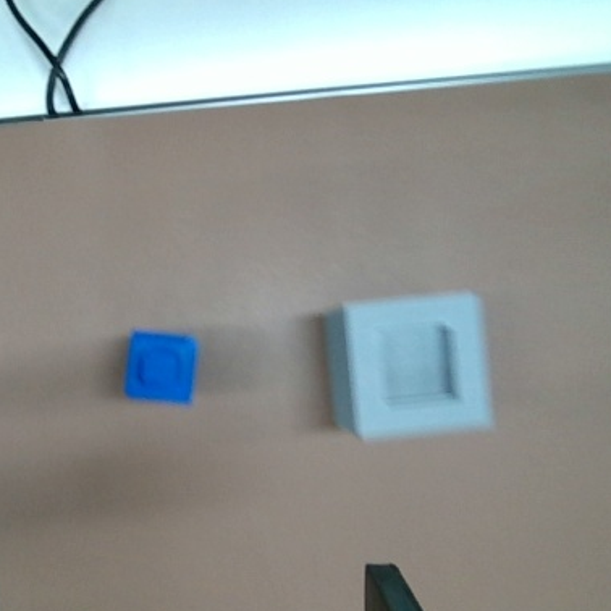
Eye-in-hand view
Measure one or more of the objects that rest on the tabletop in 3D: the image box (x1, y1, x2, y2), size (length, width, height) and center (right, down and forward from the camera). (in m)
light blue square box: [325, 293, 495, 440]; [0.103, 0.097, 0.077]; [0.070, 0.046, 0.480] m

